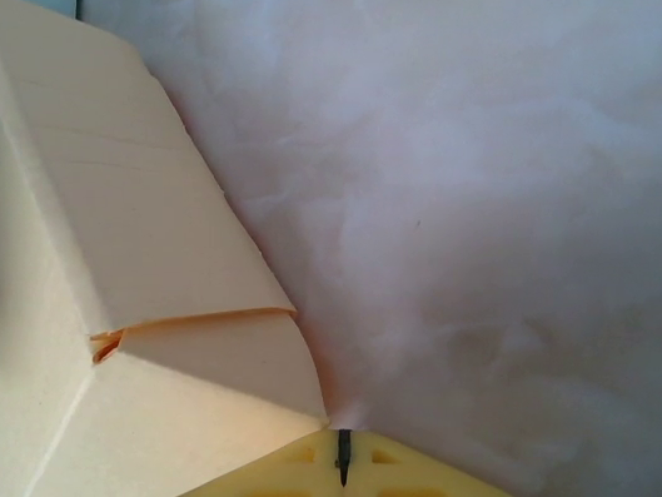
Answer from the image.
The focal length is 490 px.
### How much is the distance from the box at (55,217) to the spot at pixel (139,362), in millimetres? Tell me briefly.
From the box at (55,217) to the spot at pixel (139,362) it is 30 millimetres.

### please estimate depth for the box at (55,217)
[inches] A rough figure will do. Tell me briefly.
In this image, the depth of the box at (55,217) is roughly 3 inches.

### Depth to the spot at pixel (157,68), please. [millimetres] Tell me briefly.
From the viewpoint of this photo, the spot at pixel (157,68) is 147 millimetres away.

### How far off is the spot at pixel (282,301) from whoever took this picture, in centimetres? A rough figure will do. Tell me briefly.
The spot at pixel (282,301) is at a depth of 10 centimetres.

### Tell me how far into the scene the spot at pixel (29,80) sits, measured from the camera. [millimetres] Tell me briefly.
Relative to the camera, the spot at pixel (29,80) sits at a depth of 104 millimetres.

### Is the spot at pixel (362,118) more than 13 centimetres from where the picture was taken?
no

